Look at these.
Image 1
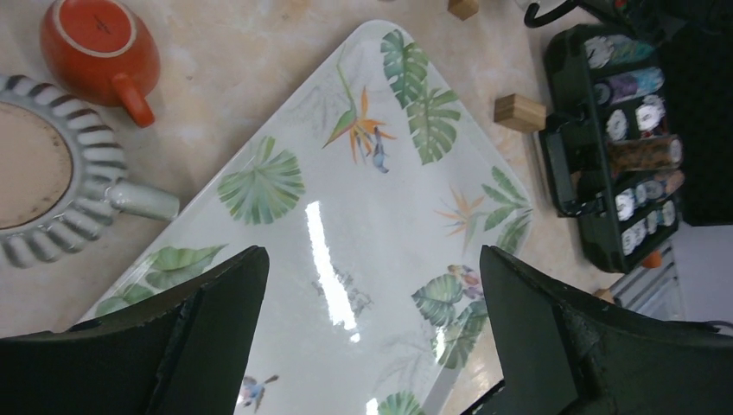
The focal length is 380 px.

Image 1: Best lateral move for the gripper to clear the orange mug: right.
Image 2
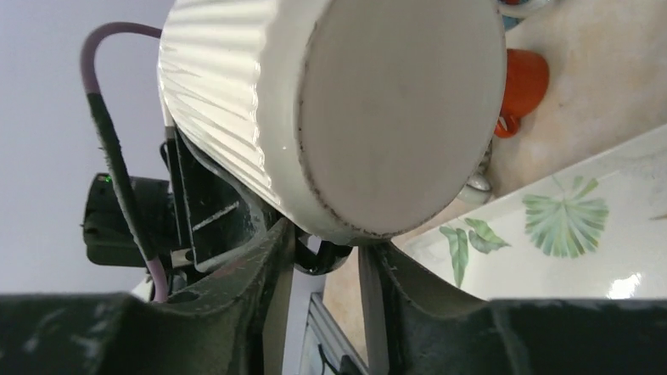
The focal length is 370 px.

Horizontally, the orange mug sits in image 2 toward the right.
